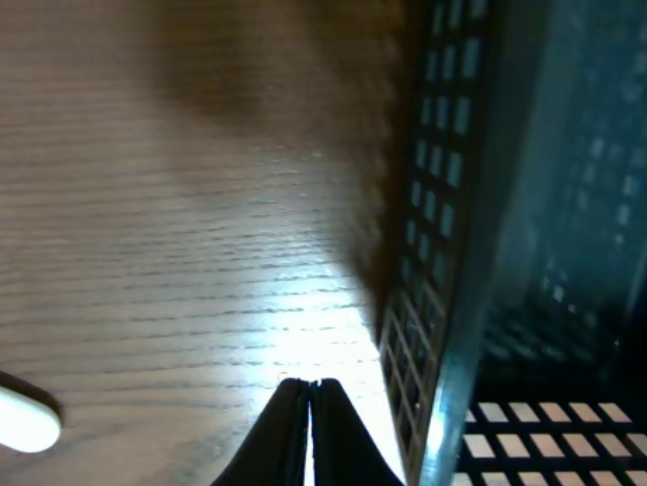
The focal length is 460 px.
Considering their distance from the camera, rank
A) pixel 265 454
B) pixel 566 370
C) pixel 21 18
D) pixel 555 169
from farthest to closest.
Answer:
pixel 566 370 → pixel 555 169 → pixel 21 18 → pixel 265 454

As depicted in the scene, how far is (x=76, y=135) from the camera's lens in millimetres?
144

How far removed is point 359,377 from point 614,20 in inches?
6.03

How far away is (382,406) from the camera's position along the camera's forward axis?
0.192 meters

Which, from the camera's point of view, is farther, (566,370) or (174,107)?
(566,370)

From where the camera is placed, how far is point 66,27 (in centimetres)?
13.4

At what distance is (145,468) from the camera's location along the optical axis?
187 mm

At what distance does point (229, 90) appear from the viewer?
14.6 centimetres

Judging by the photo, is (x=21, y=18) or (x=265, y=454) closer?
(x=265, y=454)

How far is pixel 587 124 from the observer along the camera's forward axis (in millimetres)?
160

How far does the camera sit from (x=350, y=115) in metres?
0.153

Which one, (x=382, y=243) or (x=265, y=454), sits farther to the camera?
(x=382, y=243)

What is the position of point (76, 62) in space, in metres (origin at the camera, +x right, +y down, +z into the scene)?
(-0.077, -0.056, 0.137)

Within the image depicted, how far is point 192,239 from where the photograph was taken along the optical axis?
0.160 meters

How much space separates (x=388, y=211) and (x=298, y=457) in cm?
11.2

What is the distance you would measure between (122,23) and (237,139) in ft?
0.161

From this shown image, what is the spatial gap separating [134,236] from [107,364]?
5.3 centimetres

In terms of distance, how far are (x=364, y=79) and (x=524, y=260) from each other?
0.089 meters

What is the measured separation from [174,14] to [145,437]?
0.159m

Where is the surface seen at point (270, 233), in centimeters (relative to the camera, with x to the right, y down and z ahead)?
(-1.9, -0.3, 16.2)

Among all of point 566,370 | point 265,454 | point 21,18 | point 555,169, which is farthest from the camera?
point 566,370

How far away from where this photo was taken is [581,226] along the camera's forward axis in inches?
6.76

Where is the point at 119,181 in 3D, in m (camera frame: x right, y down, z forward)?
(-0.069, -0.021, 0.150)
